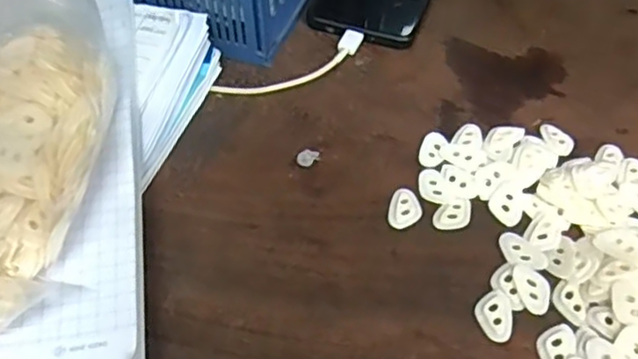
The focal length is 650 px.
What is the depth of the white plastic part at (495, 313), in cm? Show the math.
Opposite edges: (497, 289), (497, 343)
Real span ~ 2.6 cm
Apparent span = 343 - 289 = 54 px
Distance from the camera = focal length * real span / apparent span = 650 * 2.6 / 54 = 31.3 cm
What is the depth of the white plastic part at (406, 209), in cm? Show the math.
Opposite edges: (402, 187), (402, 229)
Real span ~ 2.2 cm
Apparent span = 229 - 187 = 42 px
Distance from the camera = focal length * real span / apparent span = 650 * 2.2 / 42 = 34.0 cm
